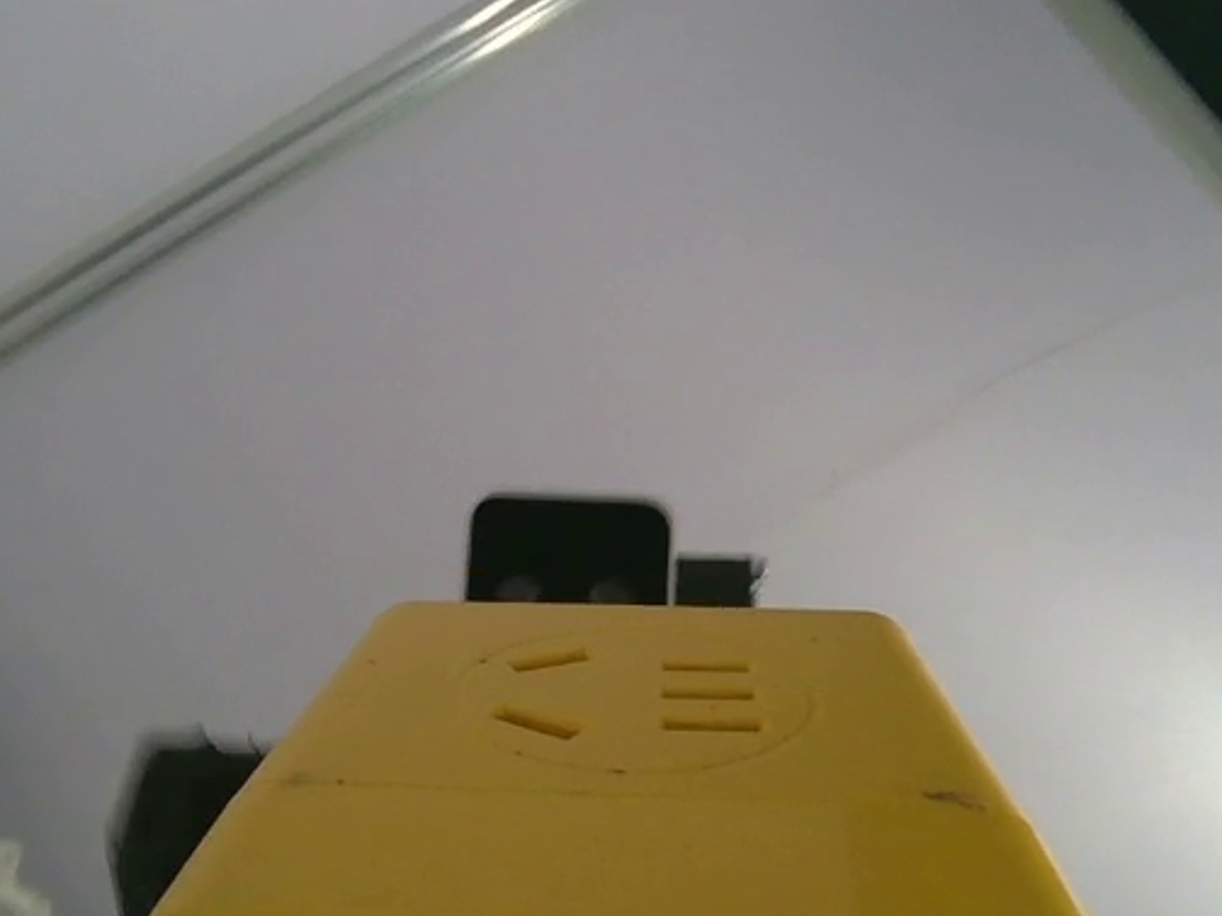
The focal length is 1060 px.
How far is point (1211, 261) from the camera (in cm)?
74.0
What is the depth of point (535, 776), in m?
0.07
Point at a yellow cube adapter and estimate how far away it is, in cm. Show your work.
Location: (625, 844)
Edge pixels: (178, 880), (1062, 880)
Size in pixels = 1062 − 178 = 884 px
True size ≈ 5.4 cm
Depth = focal length × true size / size in pixels = 1060 × 5.4 / 884 = 6.5 cm
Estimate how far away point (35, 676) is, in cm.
72.3
